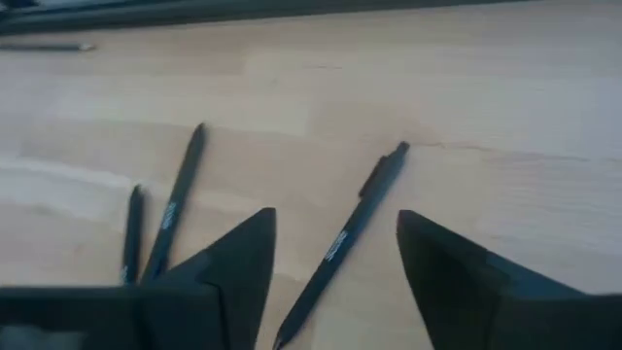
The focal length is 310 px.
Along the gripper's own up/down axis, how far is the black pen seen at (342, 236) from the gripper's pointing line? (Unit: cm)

4.6 down

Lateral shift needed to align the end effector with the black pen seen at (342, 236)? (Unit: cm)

0.8 to the right

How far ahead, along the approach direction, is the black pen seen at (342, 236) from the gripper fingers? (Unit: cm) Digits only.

6.9

